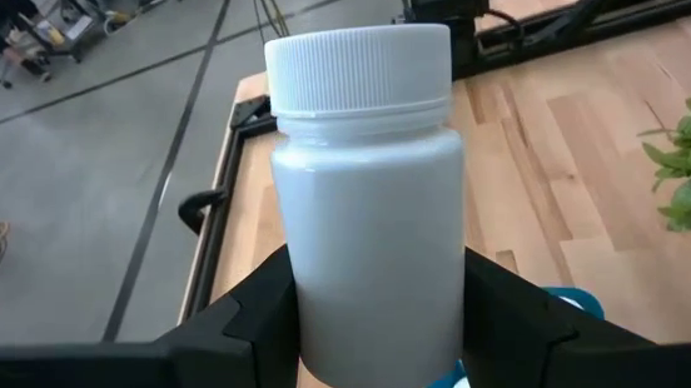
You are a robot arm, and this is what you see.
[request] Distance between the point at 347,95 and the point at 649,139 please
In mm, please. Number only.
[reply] 492
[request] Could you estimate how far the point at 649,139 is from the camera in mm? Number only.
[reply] 435
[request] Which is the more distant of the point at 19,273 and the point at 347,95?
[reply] point at 19,273
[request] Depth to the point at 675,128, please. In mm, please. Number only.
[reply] 433
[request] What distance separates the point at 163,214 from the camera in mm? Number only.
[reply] 2125
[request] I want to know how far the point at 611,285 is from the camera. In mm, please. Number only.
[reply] 362
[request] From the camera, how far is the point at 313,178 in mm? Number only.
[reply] 70
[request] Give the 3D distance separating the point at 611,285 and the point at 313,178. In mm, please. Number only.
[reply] 389
